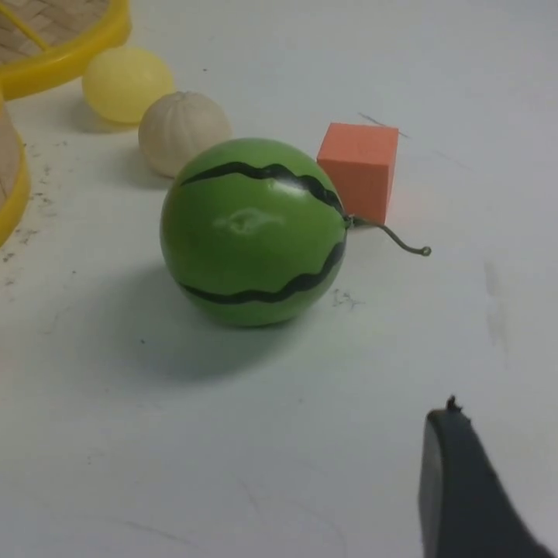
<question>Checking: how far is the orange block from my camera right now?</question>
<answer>Roughly 32.0 cm from the viewpoint.</answer>
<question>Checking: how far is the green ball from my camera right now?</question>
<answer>Roughly 24.8 cm from the viewpoint.</answer>
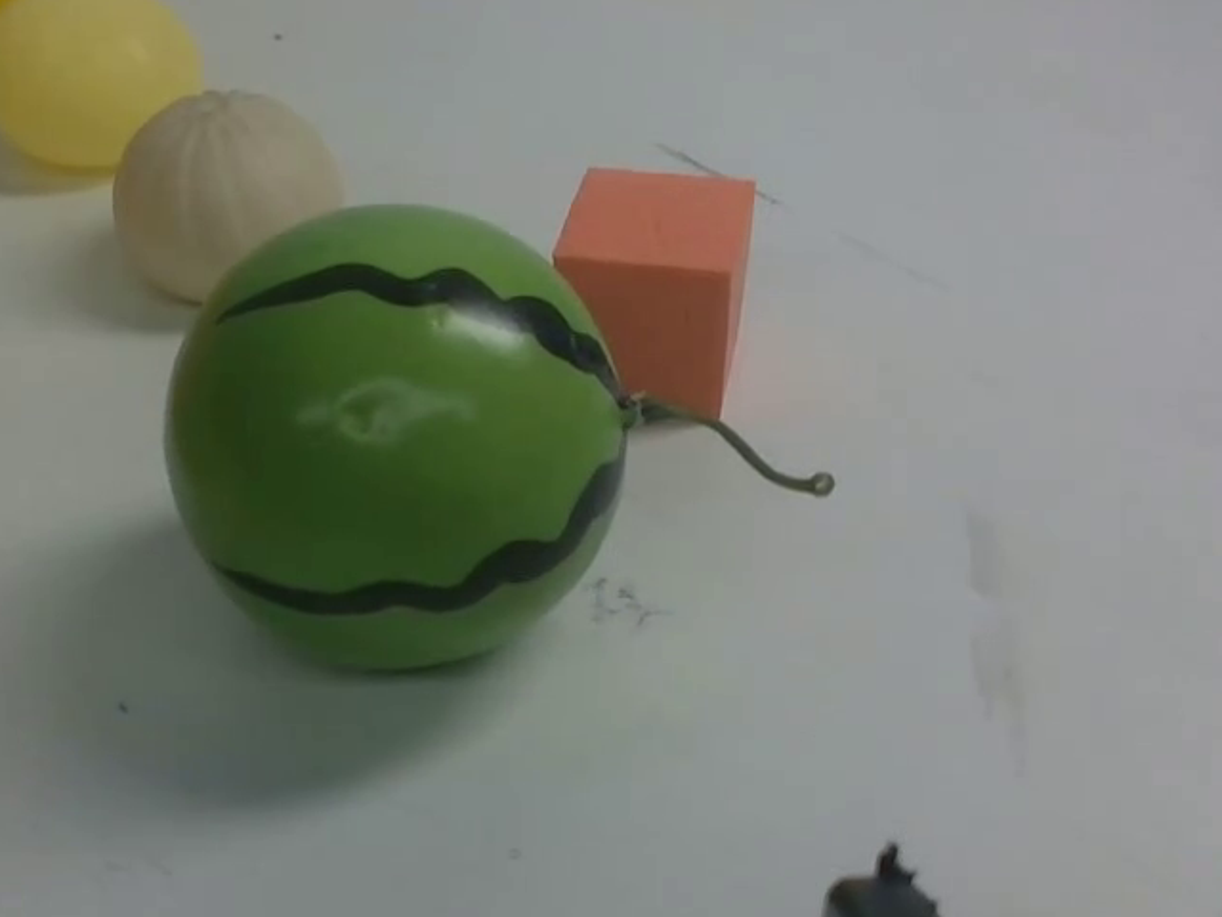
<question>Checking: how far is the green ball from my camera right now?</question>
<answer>Roughly 24.8 cm from the viewpoint.</answer>
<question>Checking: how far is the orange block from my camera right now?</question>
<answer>Roughly 31.7 cm from the viewpoint.</answer>
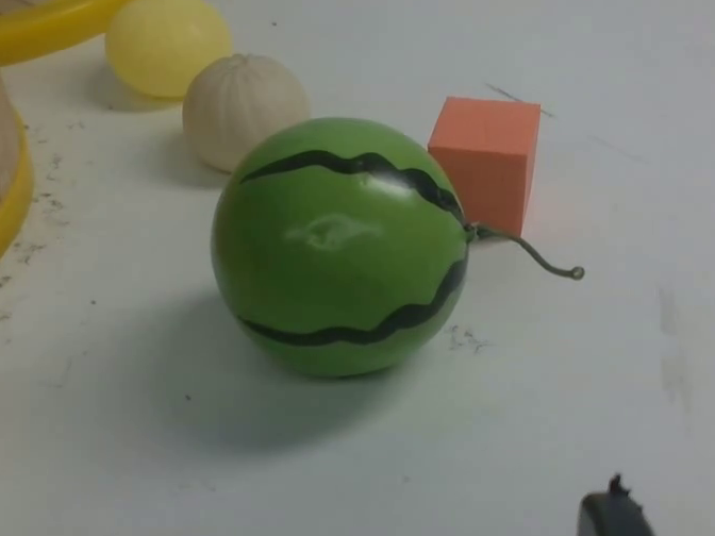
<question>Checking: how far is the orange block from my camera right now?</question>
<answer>Roughly 31.8 cm from the viewpoint.</answer>
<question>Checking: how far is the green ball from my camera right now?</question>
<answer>Roughly 24.7 cm from the viewpoint.</answer>
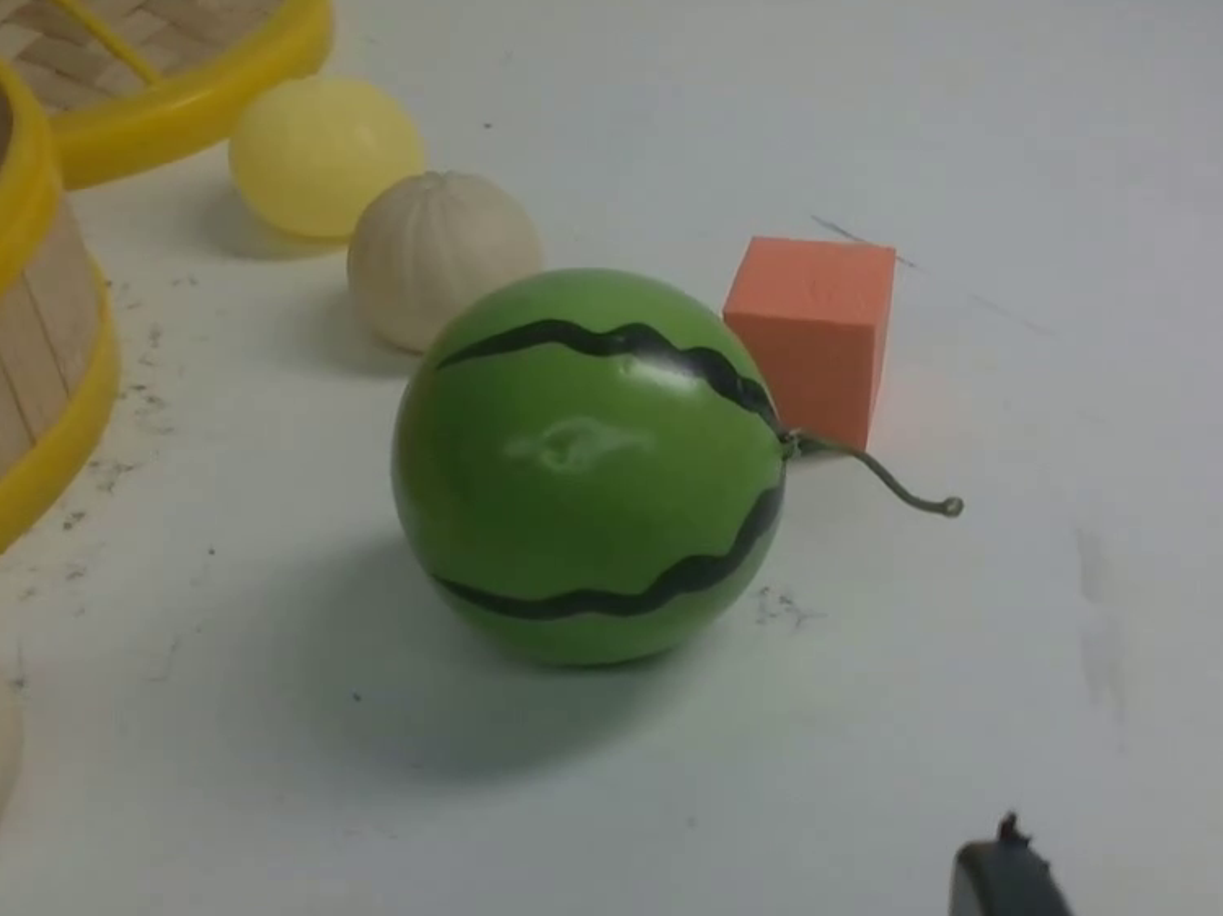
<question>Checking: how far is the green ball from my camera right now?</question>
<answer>Roughly 24.8 cm from the viewpoint.</answer>
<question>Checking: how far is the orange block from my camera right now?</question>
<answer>Roughly 31.7 cm from the viewpoint.</answer>
